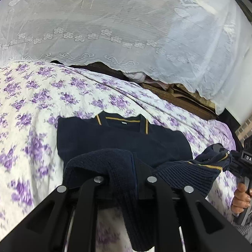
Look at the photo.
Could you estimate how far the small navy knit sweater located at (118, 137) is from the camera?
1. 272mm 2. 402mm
1
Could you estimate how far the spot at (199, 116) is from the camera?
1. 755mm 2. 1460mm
1
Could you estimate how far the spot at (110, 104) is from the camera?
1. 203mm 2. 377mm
2
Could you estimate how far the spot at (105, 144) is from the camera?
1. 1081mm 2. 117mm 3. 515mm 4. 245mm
4
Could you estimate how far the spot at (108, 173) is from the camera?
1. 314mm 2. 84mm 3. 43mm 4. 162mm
2
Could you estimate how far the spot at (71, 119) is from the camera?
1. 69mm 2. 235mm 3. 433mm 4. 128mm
2
